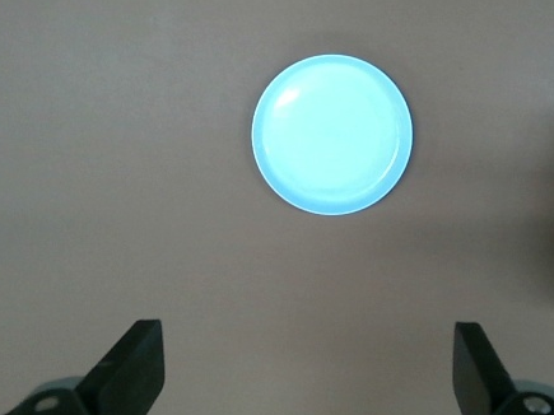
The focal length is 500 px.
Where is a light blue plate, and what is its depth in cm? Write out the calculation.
Location: (333, 119)
Endpoints: (252, 134), (411, 134)
Apparent size = 411 - 252 = 159 px
Actual size: about 18.5 cm
Depth = focal length * actual size / apparent size = 500 * 18.5 / 159 = 58.2 cm
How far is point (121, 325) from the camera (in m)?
0.61
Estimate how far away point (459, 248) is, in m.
0.60
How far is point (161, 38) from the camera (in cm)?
57.8
